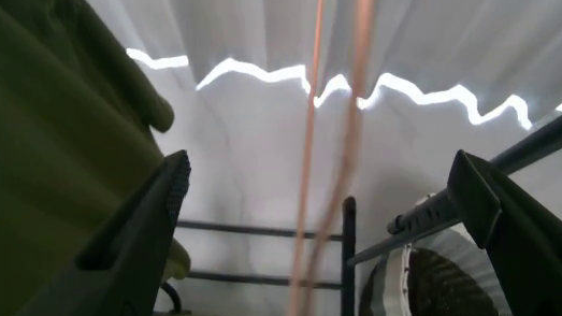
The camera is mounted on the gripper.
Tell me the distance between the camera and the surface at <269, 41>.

109.7 cm.

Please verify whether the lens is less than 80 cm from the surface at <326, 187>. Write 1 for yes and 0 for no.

0

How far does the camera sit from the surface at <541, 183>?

116.2 cm.

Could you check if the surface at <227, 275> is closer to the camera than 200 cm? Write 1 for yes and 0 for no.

1

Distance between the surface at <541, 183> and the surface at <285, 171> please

89.7 cm.

